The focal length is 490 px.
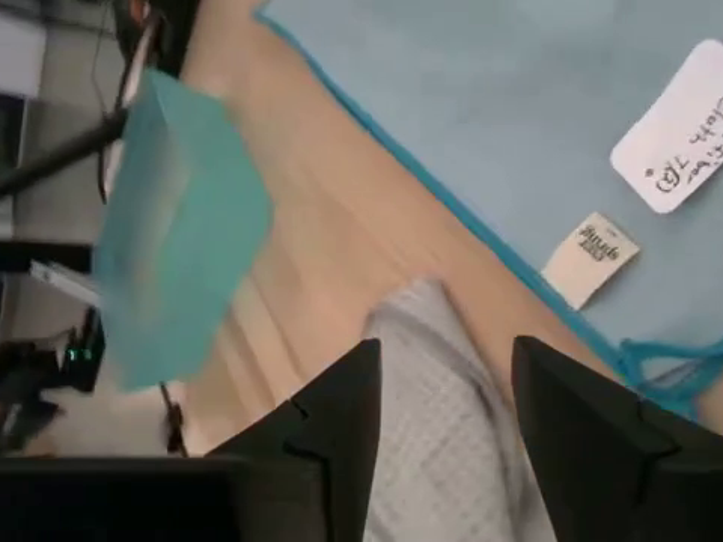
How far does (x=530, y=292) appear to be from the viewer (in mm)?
213

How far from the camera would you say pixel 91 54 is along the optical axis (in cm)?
444.8

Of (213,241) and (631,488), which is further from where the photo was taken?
(213,241)

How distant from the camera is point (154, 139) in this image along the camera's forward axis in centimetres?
48.4

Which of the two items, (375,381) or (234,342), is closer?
(375,381)

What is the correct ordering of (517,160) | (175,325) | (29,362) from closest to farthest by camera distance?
(517,160) → (175,325) → (29,362)

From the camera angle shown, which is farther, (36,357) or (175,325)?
(36,357)

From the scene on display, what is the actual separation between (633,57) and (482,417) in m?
0.158

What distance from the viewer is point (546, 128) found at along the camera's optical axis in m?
0.209

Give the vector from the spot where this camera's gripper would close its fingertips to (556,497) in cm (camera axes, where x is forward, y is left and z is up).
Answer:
(-2.8, -1.4, -2.0)

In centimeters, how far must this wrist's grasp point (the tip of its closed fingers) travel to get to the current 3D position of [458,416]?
12.0

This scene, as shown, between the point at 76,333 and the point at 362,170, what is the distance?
70.4cm

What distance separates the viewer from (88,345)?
805 millimetres

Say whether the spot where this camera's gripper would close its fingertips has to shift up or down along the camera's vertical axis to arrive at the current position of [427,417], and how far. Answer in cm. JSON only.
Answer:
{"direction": "down", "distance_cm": 4.9}

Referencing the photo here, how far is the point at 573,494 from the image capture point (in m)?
0.074

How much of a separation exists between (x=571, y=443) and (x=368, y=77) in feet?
0.912

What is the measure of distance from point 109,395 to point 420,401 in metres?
0.685

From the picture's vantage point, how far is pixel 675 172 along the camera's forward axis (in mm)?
168

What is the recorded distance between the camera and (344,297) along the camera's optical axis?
31.9 centimetres

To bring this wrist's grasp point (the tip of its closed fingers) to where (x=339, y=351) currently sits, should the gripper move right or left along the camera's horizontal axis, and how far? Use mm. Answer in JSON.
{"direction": "left", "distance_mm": 32}

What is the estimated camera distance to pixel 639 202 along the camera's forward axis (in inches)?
7.04

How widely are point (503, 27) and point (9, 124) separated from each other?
242.38 inches

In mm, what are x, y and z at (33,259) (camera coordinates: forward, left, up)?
(632, 405, 14)

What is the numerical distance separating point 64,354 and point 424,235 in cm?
74.9

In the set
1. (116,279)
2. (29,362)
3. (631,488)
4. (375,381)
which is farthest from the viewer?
(29,362)

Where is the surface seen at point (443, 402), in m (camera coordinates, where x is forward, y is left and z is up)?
(0.222, -0.038, -0.061)

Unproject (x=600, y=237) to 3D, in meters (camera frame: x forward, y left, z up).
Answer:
(0.188, -0.096, 0.014)
